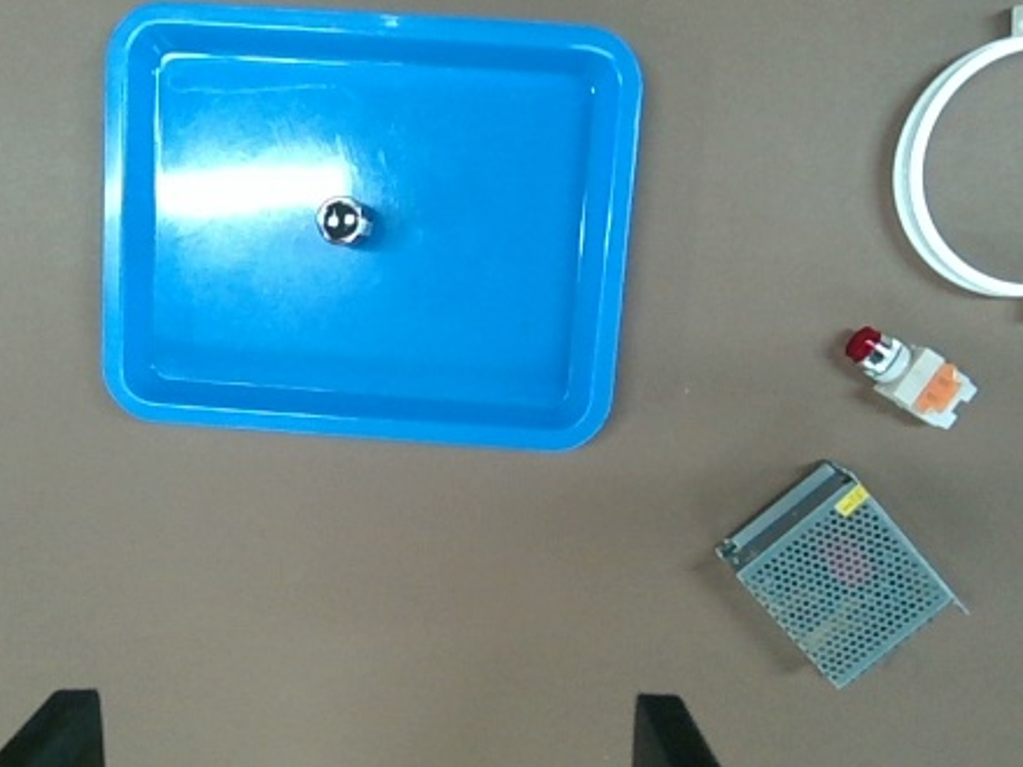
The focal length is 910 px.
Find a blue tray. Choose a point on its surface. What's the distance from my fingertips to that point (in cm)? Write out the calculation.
Where the fingertips would meet: at (367, 745), depth ≈ 16.4 cm
Blue tray: at (374, 24), depth ≈ 55.3 cm
Forward = object depth - fingertip depth = 55.3 - 16.4 = 38.9 cm
Right of the fingertips ≈ -2.1 cm
Down from the fingertips ≈ -29.5 cm
Distance = √(forward² + right² + down²) = √(38.9² + (-2.1)² + (-29.5)²) = 48.9 cm
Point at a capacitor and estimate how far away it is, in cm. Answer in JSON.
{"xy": [343, 222], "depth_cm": 55.3}
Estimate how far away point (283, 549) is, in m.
0.638
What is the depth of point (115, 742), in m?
0.665
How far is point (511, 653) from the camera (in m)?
0.645
